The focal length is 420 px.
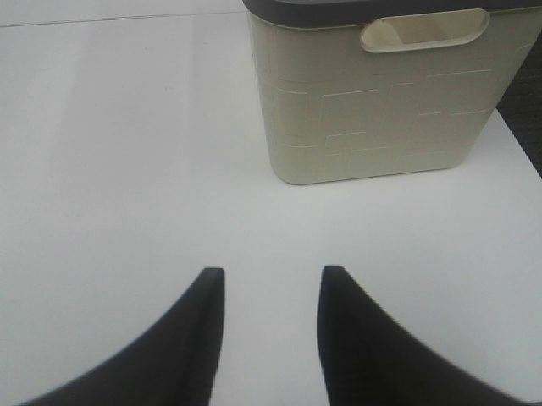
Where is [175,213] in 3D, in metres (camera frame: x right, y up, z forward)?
(-0.096, -0.026, 0.428)

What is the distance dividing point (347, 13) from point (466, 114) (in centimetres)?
16.2

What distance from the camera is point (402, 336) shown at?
83 mm

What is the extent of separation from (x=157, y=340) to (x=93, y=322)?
1.046 feet

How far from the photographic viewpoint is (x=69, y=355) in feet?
1.118

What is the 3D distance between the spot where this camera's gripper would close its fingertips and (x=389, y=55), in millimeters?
247

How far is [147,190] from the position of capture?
446mm

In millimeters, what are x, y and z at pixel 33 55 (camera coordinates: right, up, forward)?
(-332, 186, 599)

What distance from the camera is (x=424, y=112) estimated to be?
1.210 feet

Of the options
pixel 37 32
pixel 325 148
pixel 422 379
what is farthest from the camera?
pixel 37 32

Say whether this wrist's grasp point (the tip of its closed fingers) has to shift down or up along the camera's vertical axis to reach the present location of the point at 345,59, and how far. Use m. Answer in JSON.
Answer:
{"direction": "up", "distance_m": 0.126}

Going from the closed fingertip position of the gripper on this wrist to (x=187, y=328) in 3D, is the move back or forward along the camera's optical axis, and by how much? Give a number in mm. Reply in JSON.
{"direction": "back", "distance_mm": 37}

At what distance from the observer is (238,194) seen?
44.2 cm

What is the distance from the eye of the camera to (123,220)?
1.387 feet

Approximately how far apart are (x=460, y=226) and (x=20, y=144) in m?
0.483

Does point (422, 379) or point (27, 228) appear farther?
point (27, 228)

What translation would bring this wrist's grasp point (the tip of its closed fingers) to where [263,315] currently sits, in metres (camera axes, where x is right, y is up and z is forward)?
(-0.006, -0.077, 0.240)

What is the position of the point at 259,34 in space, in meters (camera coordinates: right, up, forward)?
(-0.008, 0.112, 0.309)

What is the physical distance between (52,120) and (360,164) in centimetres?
36.8

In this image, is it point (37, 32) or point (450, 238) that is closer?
point (450, 238)

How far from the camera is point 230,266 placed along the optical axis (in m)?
0.391

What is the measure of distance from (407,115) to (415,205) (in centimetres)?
10.4

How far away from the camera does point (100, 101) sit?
0.534 m

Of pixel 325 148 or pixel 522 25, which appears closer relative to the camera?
pixel 522 25

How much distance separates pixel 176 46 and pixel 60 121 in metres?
0.198

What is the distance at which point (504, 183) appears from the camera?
0.445 metres

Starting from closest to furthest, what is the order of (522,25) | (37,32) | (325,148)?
(522,25)
(325,148)
(37,32)
